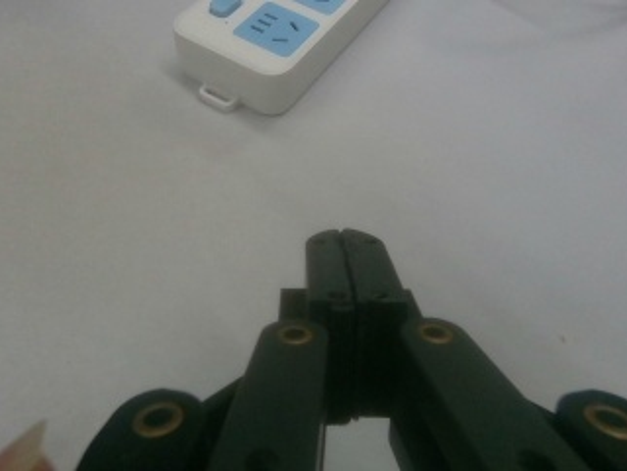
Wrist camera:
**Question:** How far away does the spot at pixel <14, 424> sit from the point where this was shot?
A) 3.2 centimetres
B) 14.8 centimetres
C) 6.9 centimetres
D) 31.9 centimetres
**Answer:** B

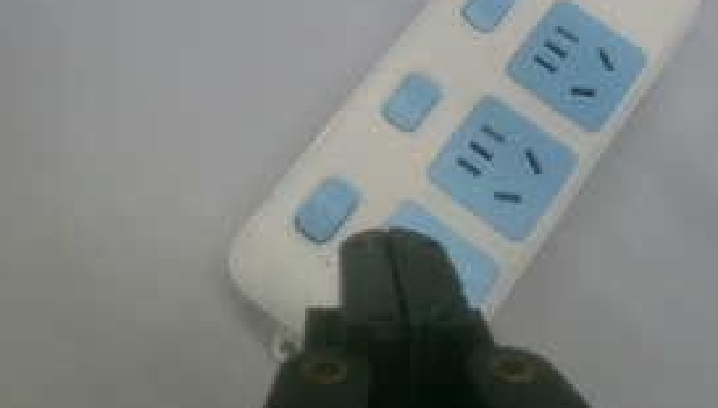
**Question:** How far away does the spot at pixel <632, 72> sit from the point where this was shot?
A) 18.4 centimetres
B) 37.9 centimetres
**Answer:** A

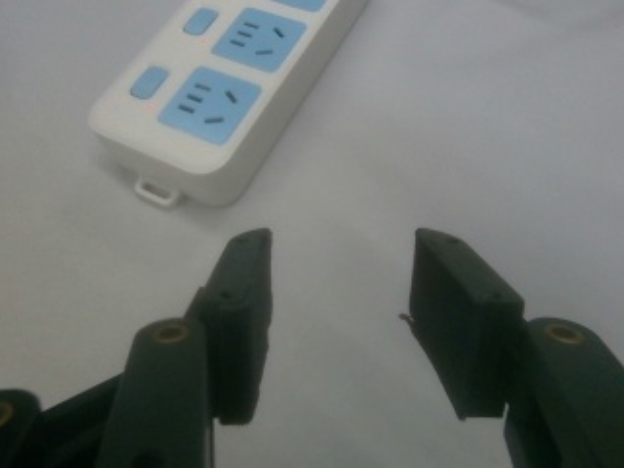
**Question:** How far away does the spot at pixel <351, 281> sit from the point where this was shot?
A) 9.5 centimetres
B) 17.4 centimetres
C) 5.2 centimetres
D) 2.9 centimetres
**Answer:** B

